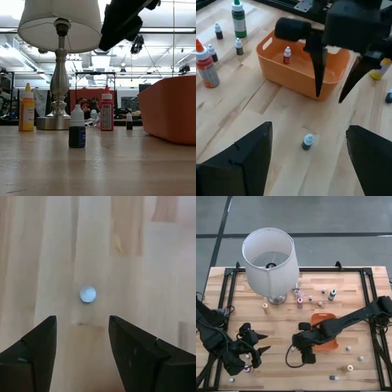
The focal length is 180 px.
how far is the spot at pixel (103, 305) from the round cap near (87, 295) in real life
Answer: about 0.9 in
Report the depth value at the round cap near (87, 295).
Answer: about 9.1 in
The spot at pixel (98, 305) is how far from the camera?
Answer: about 9.2 in
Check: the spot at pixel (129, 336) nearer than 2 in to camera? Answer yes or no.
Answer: no
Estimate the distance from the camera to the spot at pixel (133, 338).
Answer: about 3.3 in
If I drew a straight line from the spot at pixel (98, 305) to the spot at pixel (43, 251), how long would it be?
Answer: about 4.0 in
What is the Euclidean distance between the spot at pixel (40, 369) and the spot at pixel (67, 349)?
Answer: about 6.5 in
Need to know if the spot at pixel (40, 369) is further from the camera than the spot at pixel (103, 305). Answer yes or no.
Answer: no
